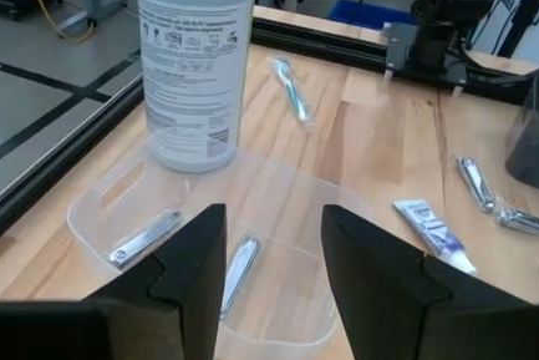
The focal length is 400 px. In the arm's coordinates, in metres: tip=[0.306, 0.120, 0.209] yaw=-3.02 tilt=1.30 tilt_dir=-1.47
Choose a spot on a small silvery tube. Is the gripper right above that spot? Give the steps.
Small silvery tube: at (467, 166)
Where the gripper would land: below the image
Gap right in the image ≈ 0.270 m
Gap up in the image ≈ 0.298 m
Image right, in the arm's axes = (cos(yaw), sin(yaw)) = (cos(-3.02), sin(-3.02)) = (-0.993, -0.121)
Image up, in the arm's axes = (-sin(yaw), cos(yaw)) = (0.121, -0.993)
Move = gap right × image right + gap up × image up = 0.270 × (-0.993, -0.121) + 0.298 × (0.121, -0.993) = (-0.232, -0.329) m
Target = tip + move = (0.306, 0.120) + (-0.232, -0.329) = (0.074, -0.209) m
Distance to move = √((-0.232)² + (-0.329)²) = 0.403 m
Lined up (within 0.02 m)? 0.403 ≥ 0.02, so no
